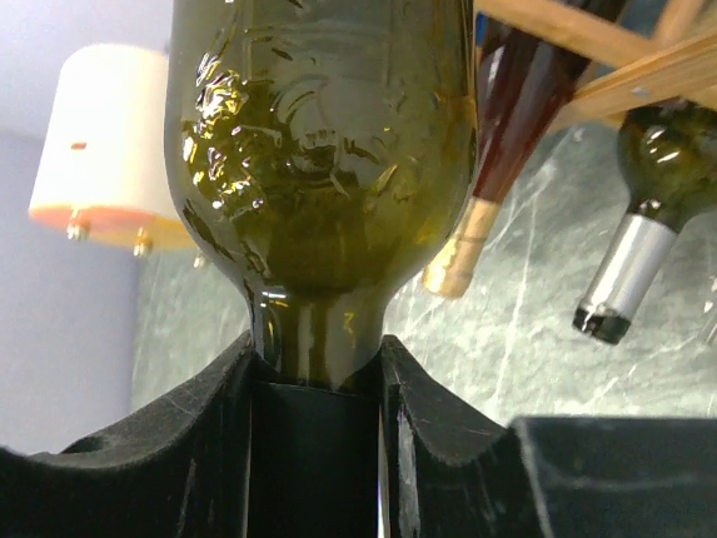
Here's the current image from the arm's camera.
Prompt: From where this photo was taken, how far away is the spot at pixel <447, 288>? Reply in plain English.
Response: It's 325 millimeters away.

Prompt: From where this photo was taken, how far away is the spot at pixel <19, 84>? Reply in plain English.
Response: It's 743 millimeters away.

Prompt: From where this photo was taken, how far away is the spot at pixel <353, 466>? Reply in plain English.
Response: It's 116 millimeters away.

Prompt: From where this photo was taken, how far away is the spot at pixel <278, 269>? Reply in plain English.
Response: It's 113 millimeters away.

